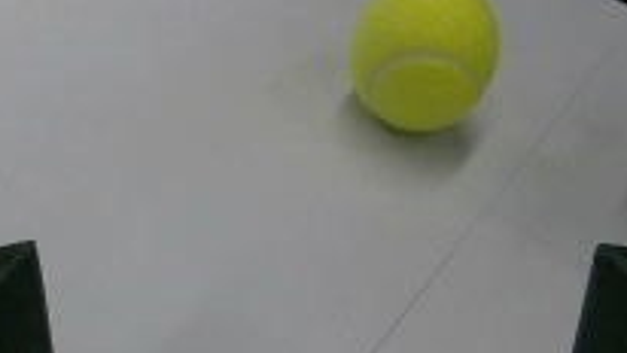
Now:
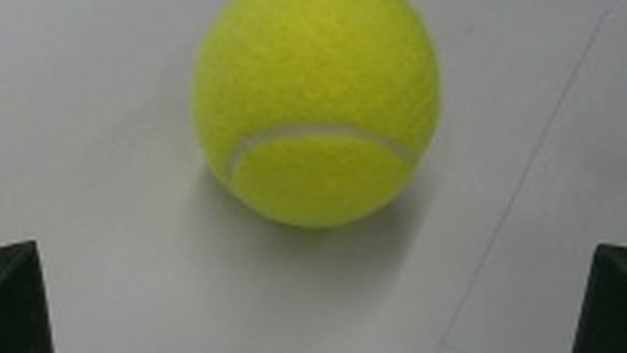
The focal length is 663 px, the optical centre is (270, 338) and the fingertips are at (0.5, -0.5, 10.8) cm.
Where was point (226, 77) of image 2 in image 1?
[379, 24]
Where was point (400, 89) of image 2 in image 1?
[477, 39]
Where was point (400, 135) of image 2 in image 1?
[475, 66]
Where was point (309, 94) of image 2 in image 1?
[427, 34]
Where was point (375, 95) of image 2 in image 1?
[463, 39]
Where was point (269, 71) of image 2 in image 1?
[405, 19]
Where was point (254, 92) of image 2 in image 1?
[394, 31]
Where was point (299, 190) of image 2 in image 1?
[411, 95]
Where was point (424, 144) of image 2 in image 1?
[488, 79]
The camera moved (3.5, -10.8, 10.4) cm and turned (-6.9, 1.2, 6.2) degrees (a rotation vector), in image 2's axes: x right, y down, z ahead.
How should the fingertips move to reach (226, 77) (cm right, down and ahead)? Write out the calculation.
Match in image 1: (379, 24)
Lens distortion: small
Corrected for the turn = (379, 24) rotated by (6.9, -1.2, -6.2) degrees = (331, -89)
Parallax in y = -89 - 77 = -166 px
Pixels from centre = -89 - 338 = -427 px
Depth = (focal length * move down - pixels from centre * move ahead) / parallax = (663 * (-10.8) - (-427) * 10.4) / (-166) = (-7160.4 - (-4440.8)) / (-166) = -2719.6 / (-166) = 16.4 cm
Right of the camera = (x - centre x) * depth / focal length = (226 - 270) * 16.4 / 663 = -1.1 cm
Down from the camera = (y - centre y) * depth / focal length = (77 - 338) * 16.4 / 663 = -6.5 cm
Offset = (right, down, depth) - fingertips = (-1.1, -6.5, 16.4) - (0.5, -0.5, 10.8) = (-1.6, -6.0, 5.6) cm
Is that point where the fingertips would close? no
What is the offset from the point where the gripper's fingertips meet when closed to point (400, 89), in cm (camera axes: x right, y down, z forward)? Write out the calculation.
Match in image 1: (477, 39)
Lens distortion: small
Corrected for the turn = (477, 39) rotated by (6.9, -1.2, -6.2) degrees = (435, -83)
Parallax in y = -83 - 89 = -172 px
Pixels from centre = -83 - 338 = -421 px
Depth = (focal length * move down - pixels from centre * move ahead) / parallax = (663 * (-10.8) - (-421) * 10.4) / (-172) = (-7160.4 - (-4378.4)) / (-172) = -2782 / (-172) = 16.2 cm
Right of the camera = (x - centre x) * depth / focal length = (400 - 270) * 16.2 / 663 = 3.2 cm
Down from the camera = (y - centre y) * depth / focal length = (89 - 338) * 16.2 / 663 = -6.1 cm
Offset = (right, down, depth) - fingertips = (3.2, -6.1, 16.2) - (0.5, -0.5, 10.8) = (2.7, -5.6, 5.4) cm
Is that point where the fingertips would close? no
